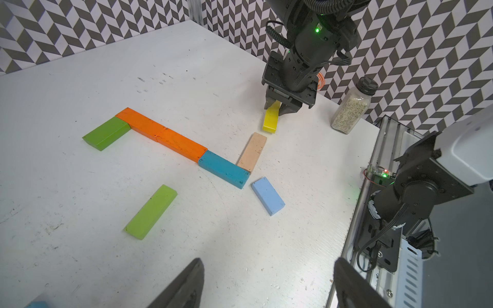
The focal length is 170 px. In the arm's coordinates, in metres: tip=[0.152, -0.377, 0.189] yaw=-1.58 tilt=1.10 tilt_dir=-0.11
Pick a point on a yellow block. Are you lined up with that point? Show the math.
Yellow block: at (271, 119)
Spot straight below the gripper: (239, 283)
Error right in the image: about 0.052 m
Error up in the image: about 0.287 m
Image right, in the arm's axes = (cos(yaw), sin(yaw)) = (cos(-1.58), sin(-1.58)) = (-0.009, -1.000)
Image up, in the arm's axes = (-sin(yaw), cos(yaw)) = (1.000, -0.009)
Move = error right * image right + error up * image up = 0.052 * (-0.009, -1.000) + 0.287 * (1.000, -0.009) = (0.287, -0.055) m
New position = tip + move = (0.152, -0.377) + (0.287, -0.055) = (0.439, -0.432) m
Distance to move = sqrt(0.287^2 + (-0.055)^2) = 0.292 m
Lined up (within 0.02 m)? 0.292 >= 0.02, so no
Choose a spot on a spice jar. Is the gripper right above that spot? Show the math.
Spice jar: at (351, 109)
Spot straight below the gripper: (239, 283)
Error right in the image: about 0.217 m
Error up in the image: about 0.298 m
Image right, in the arm's axes = (cos(yaw), sin(yaw)) = (cos(-1.58), sin(-1.58)) = (-0.009, -1.000)
Image up, in the arm's axes = (-sin(yaw), cos(yaw)) = (1.000, -0.009)
Move = error right * image right + error up * image up = 0.217 * (-0.009, -1.000) + 0.298 * (1.000, -0.009) = (0.296, -0.220) m
New position = tip + move = (0.152, -0.377) + (0.296, -0.220) = (0.448, -0.597) m
Distance to move = sqrt(0.296^2 + (-0.220)^2) = 0.369 m
Lined up (within 0.02 m)? 0.369 >= 0.02, so no
